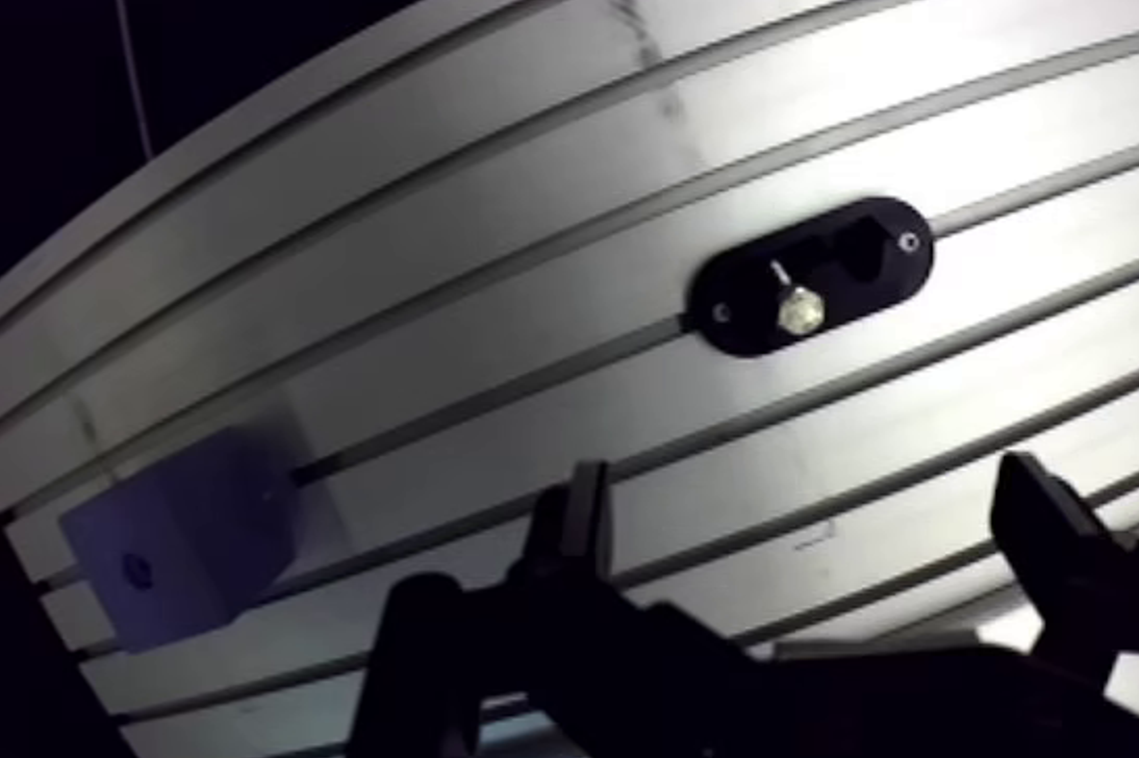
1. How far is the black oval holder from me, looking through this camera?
31.9 cm
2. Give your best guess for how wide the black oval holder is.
4.5 cm
